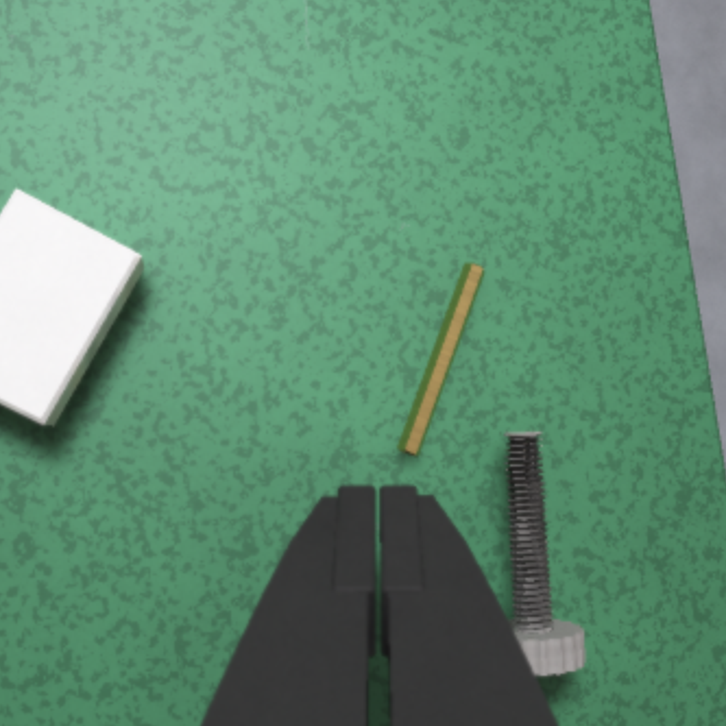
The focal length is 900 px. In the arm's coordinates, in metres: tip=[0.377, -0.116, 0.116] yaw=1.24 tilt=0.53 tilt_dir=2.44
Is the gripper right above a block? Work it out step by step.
Block: at (31, 308)
Spot straight below the gripper: (351, 504)
Gap right in the image ≈ -0.060 m
Gap up in the image ≈ 0.036 m
Image right, in the arm's axes = (cos(yaw), sin(yaw)) = (cos(1.24), sin(1.24)) = (0.325, 0.946)
Image up, in the arm's axes = (-sin(yaw), cos(yaw)) = (-0.946, 0.325)
Move = gap right × image right + gap up × image up = -0.060 × (0.325, 0.946) + 0.036 × (-0.946, 0.325) = (-0.054, -0.045) m
New position = tip + move = (0.377, -0.116) + (-0.054, -0.045) = (0.323, -0.161) m
Length of the move = √((-0.054)² + (-0.045)²) = 0.070 m
Lined up (within 0.02 m)? 0.070 ≥ 0.02, so no
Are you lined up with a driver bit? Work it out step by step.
Driver bit: at (441, 360)
Spot straight below the gripper: (351, 504)
Gap right in the image ≈ 0.018 m
Gap up in the image ≈ 0.030 m
Image right, in the arm's axes = (cos(yaw), sin(yaw)) = (cos(1.24), sin(1.24)) = (0.325, 0.946)
Image up, in the arm's axes = (-sin(yaw), cos(yaw)) = (-0.946, 0.325)
Move = gap right × image right + gap up × image up = 0.018 × (0.325, 0.946) + 0.030 × (-0.946, 0.325) = (-0.023, 0.027) m
New position = tip + move = (0.377, -0.116) + (-0.023, 0.027) = (0.354, -0.089) m
Length of the move = √((-0.023)² + 0.027²) = 0.035 m
Lined up (within 0.02 m)? 0.035 ≥ 0.02, so no
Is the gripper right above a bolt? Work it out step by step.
Bolt: at (533, 620)
Spot straight below the gripper: (351, 504)
Gap right in the image ≈ 0.034 m
Gap up in the image ≈ -0.021 m
Image right, in the arm's axes = (cos(yaw), sin(yaw)) = (cos(1.24), sin(1.24)) = (0.325, 0.946)
Image up, in the arm's axes = (-sin(yaw), cos(yaw)) = (-0.946, 0.325)
Move = gap right × image right + gap up × image up = 0.034 × (0.325, 0.946) + (-0.021) × (-0.946, 0.325) = (0.031, 0.025) m
New position = tip + move = (0.377, -0.116) + (0.031, 0.025) = (0.408, -0.091) m
Length of the move = √(0.031² + 0.025²) = 0.040 m
Lined up (within 0.02 m)? 0.040 ≥ 0.02, so no
